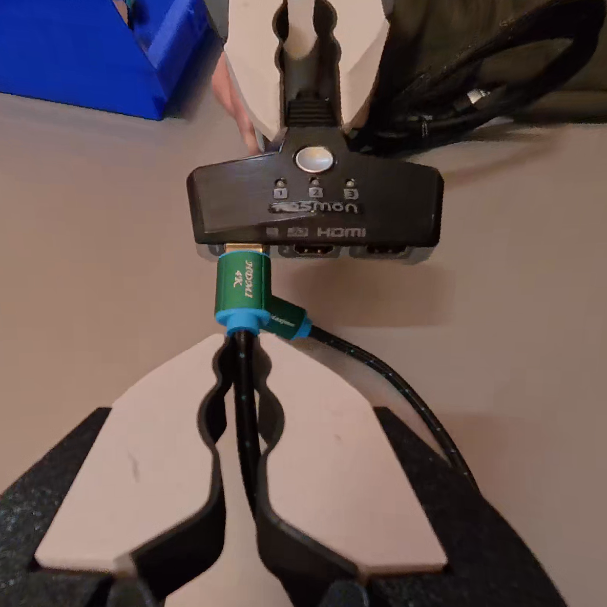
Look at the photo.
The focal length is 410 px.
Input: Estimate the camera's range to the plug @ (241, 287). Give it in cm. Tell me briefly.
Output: The distance from the camera to the plug @ (241, 287) is 14.2cm.
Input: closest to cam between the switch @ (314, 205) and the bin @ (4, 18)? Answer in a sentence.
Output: Between the switch @ (314, 205) and the bin @ (4, 18), the one that comes first in depth is the switch.
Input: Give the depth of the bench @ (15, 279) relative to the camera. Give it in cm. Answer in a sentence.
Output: From the viewpoint of this photo, the bench @ (15, 279) is 29.4cm away.
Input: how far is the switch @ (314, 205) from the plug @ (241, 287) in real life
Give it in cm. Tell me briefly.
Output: The plug @ (241, 287) and the switch @ (314, 205) are 4.3cm apart.
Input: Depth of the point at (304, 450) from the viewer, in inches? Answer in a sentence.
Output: The estimated depth of the point at (304, 450) from the camera is 3.1in.
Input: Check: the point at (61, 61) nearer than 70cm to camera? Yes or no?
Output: Yes.
